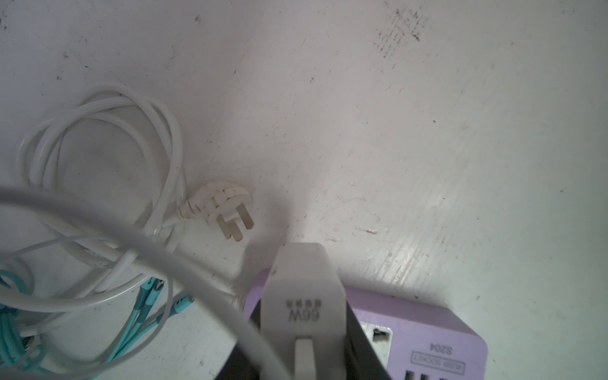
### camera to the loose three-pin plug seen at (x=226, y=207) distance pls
From the viewpoint of this photo, the loose three-pin plug seen at (x=226, y=207) is 156 mm away.

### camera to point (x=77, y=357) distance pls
From the viewpoint of this photo, point (x=77, y=357) is 175 mm away.

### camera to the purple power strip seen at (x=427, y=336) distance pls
From the viewpoint of this photo, the purple power strip seen at (x=427, y=336) is 138 mm away.

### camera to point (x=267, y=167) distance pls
From the viewpoint of this photo, point (x=267, y=167) is 172 mm away.

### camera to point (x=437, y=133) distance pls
From the viewpoint of this photo, point (x=437, y=133) is 168 mm away.

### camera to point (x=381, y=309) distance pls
From the viewpoint of this photo, point (x=381, y=309) is 145 mm away.

